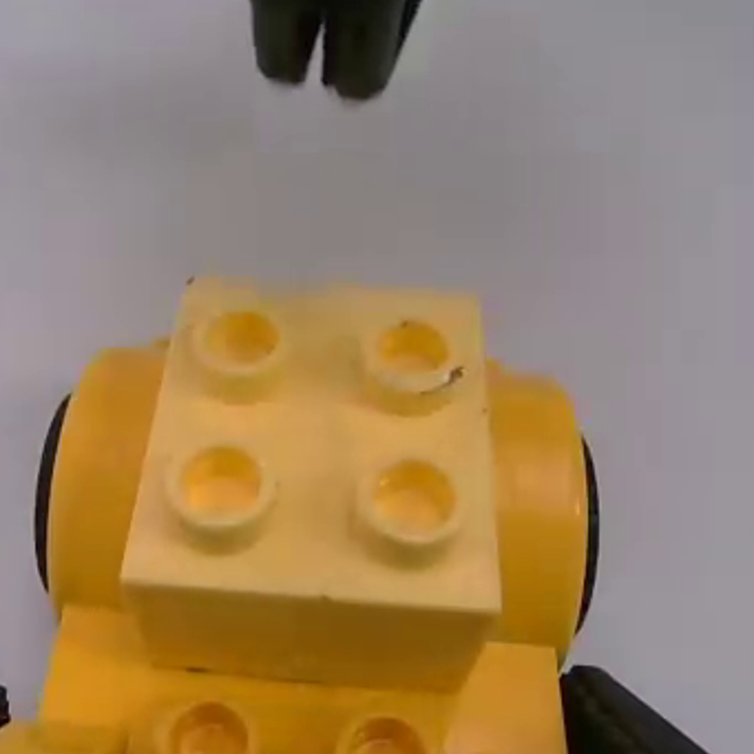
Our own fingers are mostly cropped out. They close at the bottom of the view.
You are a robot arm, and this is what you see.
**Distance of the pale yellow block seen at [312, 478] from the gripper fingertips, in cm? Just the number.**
3.5

